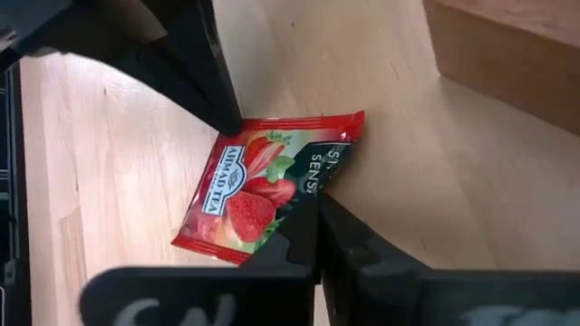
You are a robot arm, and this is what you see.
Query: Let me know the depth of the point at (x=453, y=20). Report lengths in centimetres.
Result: The camera is 6.1 centimetres from the point at (x=453, y=20).
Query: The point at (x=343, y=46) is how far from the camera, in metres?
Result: It's 0.118 metres away.
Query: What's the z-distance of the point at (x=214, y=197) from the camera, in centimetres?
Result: It's 13.7 centimetres away.
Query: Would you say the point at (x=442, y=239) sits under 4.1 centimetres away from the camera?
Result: No
